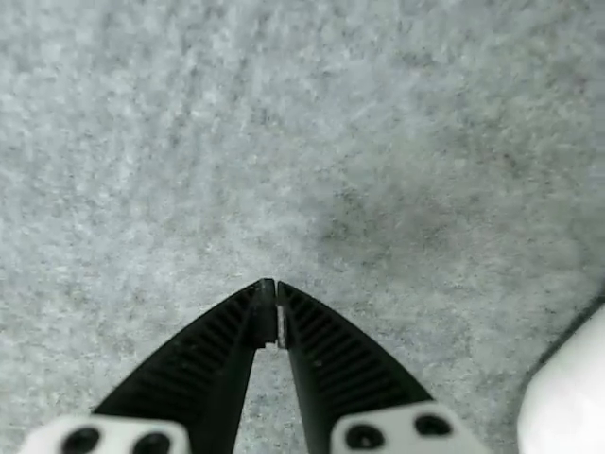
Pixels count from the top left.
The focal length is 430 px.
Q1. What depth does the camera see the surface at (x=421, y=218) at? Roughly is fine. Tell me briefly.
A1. 14 centimetres.

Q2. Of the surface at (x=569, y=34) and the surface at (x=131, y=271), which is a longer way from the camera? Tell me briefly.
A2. The surface at (x=131, y=271), by depth.

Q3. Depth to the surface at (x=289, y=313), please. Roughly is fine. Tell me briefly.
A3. Looks like 11 centimetres.

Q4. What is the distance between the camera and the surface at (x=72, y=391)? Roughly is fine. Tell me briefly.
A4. 18 centimetres or so.

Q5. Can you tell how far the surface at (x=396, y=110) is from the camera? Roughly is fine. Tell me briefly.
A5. Somewhere near 13 centimetres.

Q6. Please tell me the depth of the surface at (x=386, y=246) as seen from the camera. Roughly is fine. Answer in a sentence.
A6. The depth is 15 centimetres.

